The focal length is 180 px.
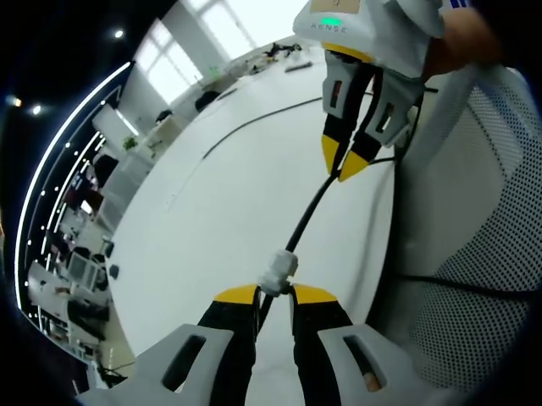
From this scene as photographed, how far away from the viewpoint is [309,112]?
0.45 meters

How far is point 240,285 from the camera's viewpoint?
0.26 metres

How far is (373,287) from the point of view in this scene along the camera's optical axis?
0.18 metres

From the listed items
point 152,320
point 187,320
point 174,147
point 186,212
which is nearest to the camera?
point 187,320

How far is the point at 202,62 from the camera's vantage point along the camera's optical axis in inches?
79.50

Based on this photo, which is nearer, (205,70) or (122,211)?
(122,211)

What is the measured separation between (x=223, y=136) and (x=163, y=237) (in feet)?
1.33

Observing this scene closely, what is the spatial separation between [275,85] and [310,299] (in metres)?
0.90

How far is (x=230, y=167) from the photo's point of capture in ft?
1.49

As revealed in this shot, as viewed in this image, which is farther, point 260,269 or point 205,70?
point 205,70

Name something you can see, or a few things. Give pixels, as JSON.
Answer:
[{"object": "white cable gland", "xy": [278, 269]}, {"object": "black cable", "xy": [312, 207]}, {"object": "mesh chair", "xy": [474, 279]}]

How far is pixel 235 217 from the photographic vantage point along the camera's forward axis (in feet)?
1.13

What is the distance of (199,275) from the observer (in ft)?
0.99

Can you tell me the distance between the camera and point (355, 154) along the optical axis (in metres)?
0.14

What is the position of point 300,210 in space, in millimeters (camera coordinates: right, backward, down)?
(42, -288, 9)

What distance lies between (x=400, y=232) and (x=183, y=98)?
13.276 ft

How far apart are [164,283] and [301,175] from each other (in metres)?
0.39

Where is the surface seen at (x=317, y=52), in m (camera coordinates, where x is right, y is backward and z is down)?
(0.324, -0.962, -1.144)
